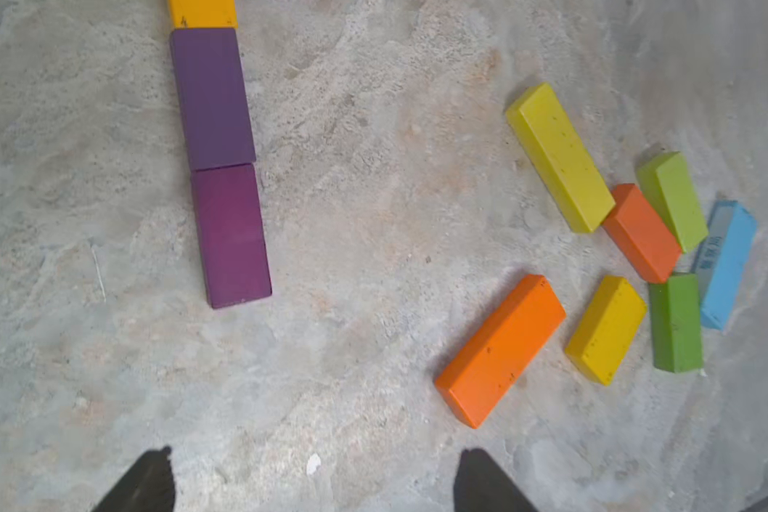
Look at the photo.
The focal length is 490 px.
**How big is the orange-yellow block seen at column 515, row 332 along its longest side? Give it in m.**
0.088

**Give me the depth of the orange-yellow block seen at column 515, row 332. Give it in m.**
0.269

**With the gripper opened to 0.07m, will the orange-yellow block seen at column 515, row 332 fit between the fingers? Answer yes or no.**
Yes.

